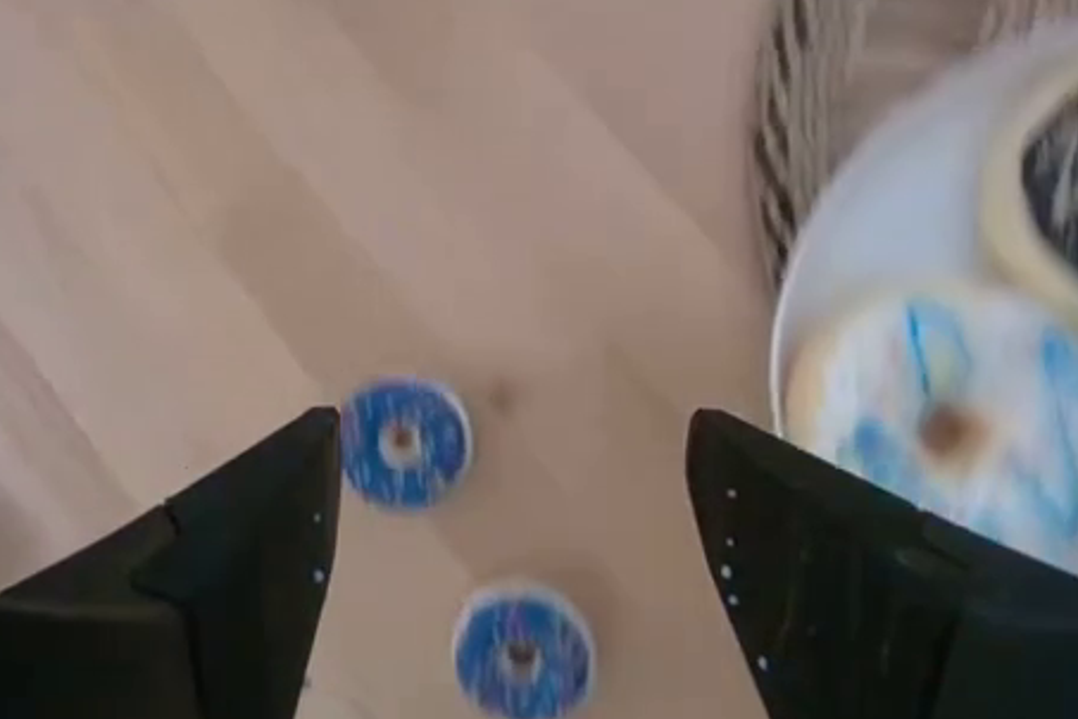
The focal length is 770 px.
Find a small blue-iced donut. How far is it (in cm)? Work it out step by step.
Pixel: (527, 651)
Edges: (458, 670), (590, 637)
Span in pixels = √((590 − 458)² + (670 − 637)²) = 136 px
True span ≈ 4.6 cm
Distance = focal length × true span / span in pixels = 770 × 4.6 / 136 = 26.0 cm
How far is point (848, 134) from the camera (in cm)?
24.2
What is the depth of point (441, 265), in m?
0.28
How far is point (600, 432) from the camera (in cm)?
26.8
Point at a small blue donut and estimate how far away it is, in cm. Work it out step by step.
Pixel: (403, 432)
Edges: (406, 379), (406, 508)
Span in pixels = 508 − 379 = 129 px
True span ≈ 4.4 cm
Distance = focal length × true span / span in pixels = 770 × 4.4 / 129 = 26.3 cm
